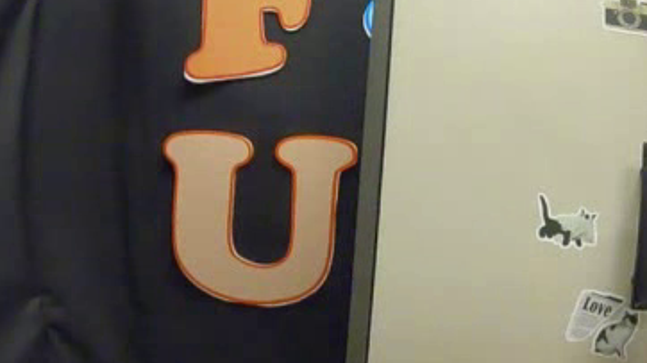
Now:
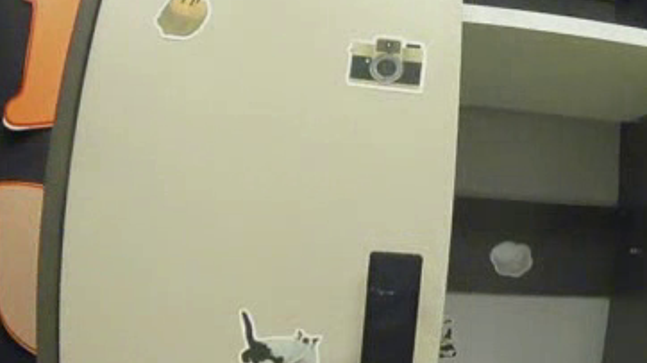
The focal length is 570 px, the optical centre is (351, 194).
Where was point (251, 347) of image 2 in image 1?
[546, 224]
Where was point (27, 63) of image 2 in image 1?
[205, 23]
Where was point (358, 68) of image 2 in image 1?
[610, 17]
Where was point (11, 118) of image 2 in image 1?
[194, 73]
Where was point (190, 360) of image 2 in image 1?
[497, 240]
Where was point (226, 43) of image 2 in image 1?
out of view
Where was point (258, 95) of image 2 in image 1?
[541, 34]
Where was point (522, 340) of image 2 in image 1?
out of view
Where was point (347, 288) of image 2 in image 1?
[616, 178]
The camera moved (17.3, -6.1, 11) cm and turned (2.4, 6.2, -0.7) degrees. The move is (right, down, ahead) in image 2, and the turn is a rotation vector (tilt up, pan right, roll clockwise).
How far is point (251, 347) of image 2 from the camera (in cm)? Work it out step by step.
Same point in image 1: (546, 224)
Lens distortion: too large to triangulate
Depth by eye ≈ 34.8 cm
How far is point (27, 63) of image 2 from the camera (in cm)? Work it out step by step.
Same point in image 1: (205, 23)
Lens distortion: too large to triangulate
Depth by eye ≈ 82.3 cm
